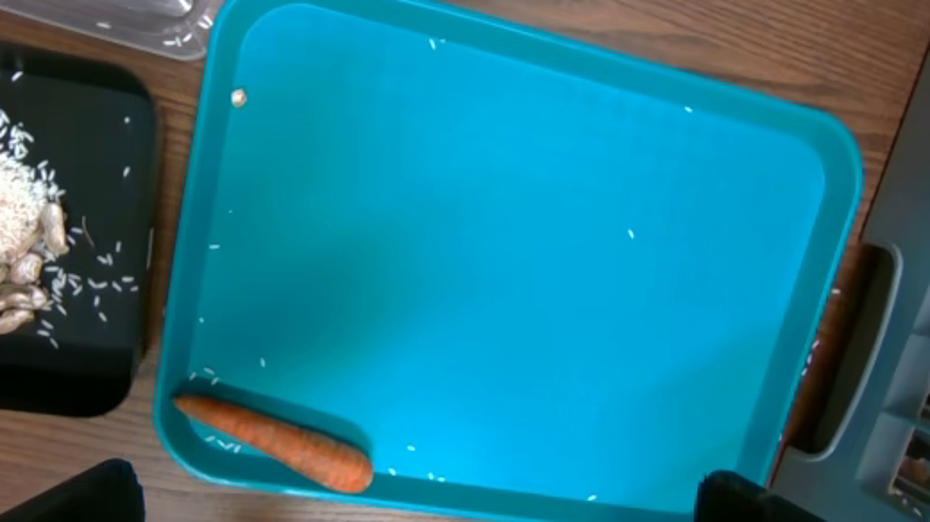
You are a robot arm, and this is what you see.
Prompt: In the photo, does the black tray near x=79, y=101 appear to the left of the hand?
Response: yep

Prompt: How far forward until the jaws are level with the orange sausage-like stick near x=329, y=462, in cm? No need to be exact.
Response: around 20 centimeters

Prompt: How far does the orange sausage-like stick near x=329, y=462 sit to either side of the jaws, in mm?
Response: left by 54 millimeters

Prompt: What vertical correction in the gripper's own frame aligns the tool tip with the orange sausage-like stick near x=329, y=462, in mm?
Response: down by 176 millimeters

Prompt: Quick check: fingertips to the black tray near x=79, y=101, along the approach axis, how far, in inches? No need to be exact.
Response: around 10 inches

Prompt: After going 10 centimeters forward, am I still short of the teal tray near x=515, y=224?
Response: yep

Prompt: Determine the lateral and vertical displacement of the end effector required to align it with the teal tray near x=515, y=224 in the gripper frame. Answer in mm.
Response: right by 60 millimeters; down by 52 millimeters

